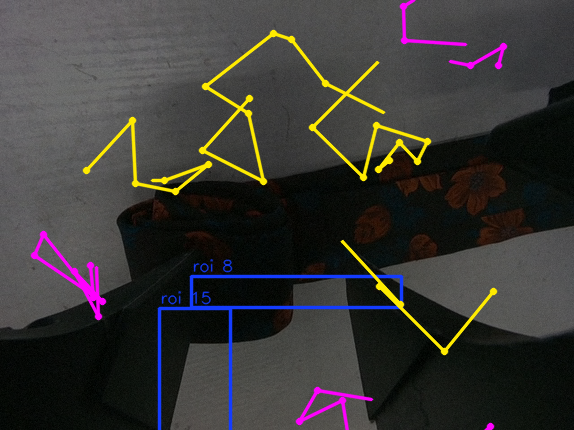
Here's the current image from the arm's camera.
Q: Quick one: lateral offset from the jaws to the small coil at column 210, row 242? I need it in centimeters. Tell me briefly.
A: From here, 2.5 centimetres left.
